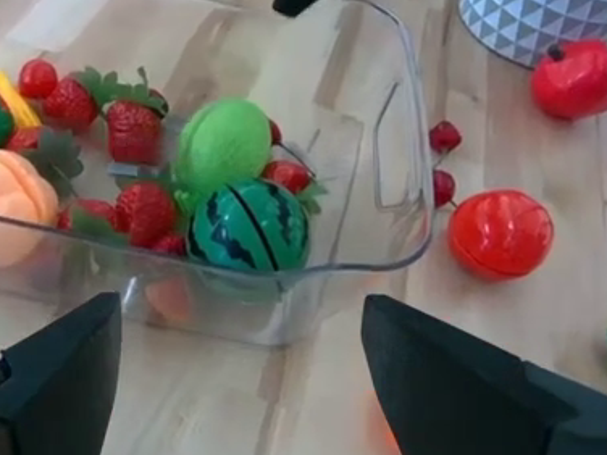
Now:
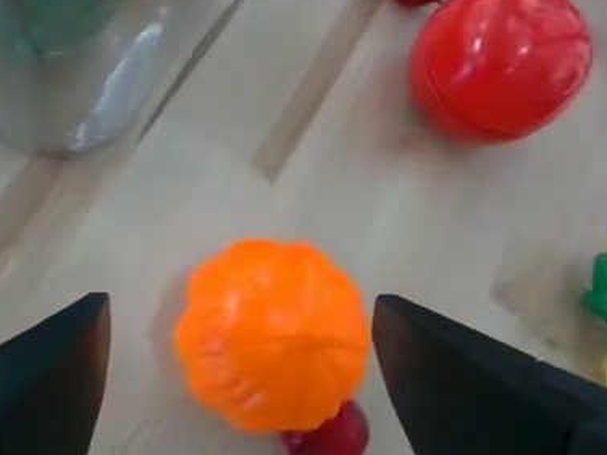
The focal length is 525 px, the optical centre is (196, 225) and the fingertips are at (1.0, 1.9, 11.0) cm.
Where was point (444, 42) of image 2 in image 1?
[467, 230]
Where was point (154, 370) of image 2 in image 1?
out of view
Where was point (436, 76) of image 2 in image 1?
[469, 249]
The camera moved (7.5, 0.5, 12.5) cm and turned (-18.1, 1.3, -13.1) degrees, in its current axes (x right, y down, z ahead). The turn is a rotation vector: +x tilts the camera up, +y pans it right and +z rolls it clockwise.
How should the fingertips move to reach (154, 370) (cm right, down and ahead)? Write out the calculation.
Match in image 1: out of view, so can't triangulate
Depth ≈ 15.0 cm
Right of the camera = (x - centre x) * depth / focal length = (154 - 196) * 15.0 / 525 = -1.2 cm
Down from the camera = (y - centre y) * depth / focal length = (370 - 225) * 15.0 / 525 = 4.1 cm
From the fingertips = (right, down, depth) - fingertips = (-1.2, 4.1, 15.0) - (1.0, 1.9, 11.0) = (-2.2, 2.2, 4.0) cm
Would closing now pinch that exact spot? no
